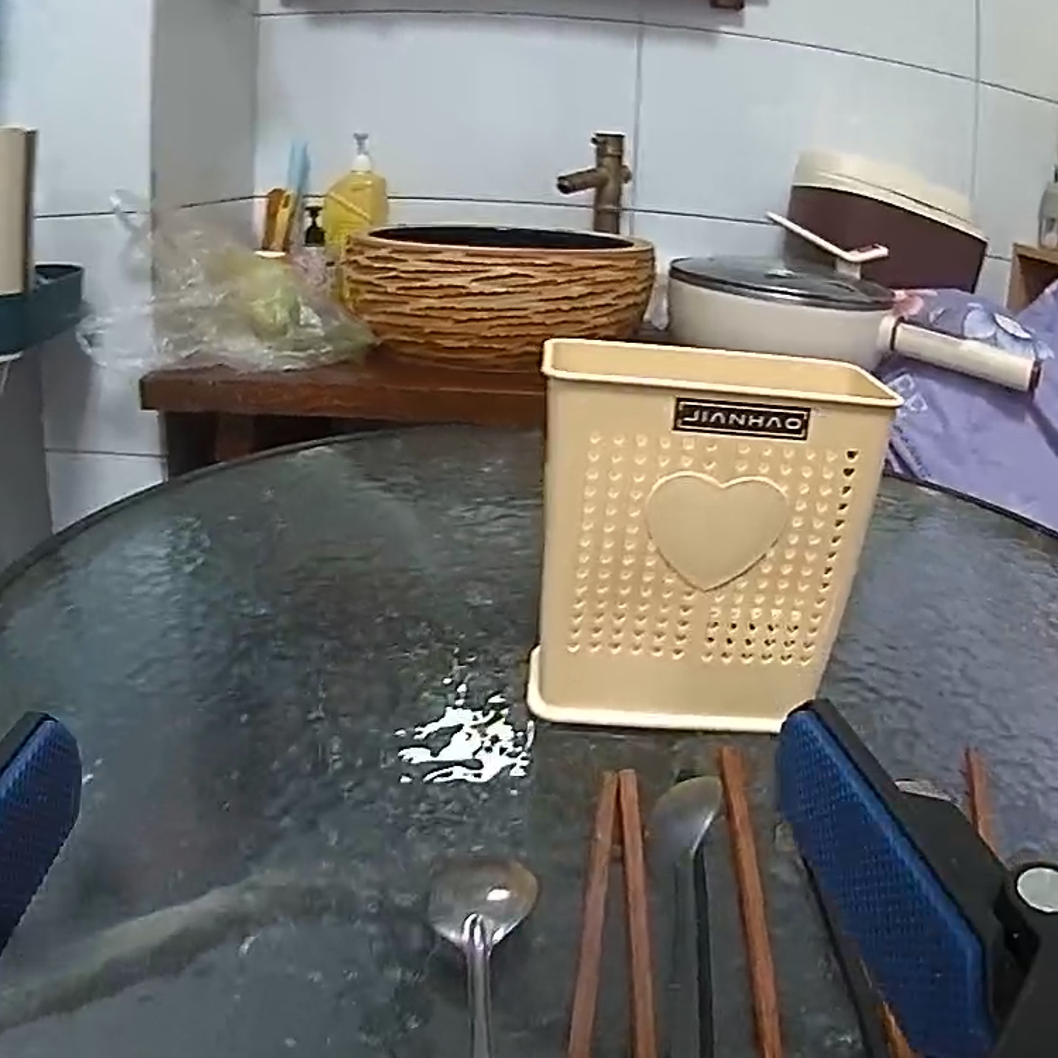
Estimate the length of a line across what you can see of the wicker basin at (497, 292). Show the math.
True size ≈ 36.8 cm
Edge pixels: (338, 288), (645, 310)
Size in the image = √((645 − 338)² + (310 − 288)²) = 308 px
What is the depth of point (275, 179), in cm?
131.4
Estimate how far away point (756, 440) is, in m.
0.314
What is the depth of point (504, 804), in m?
0.319
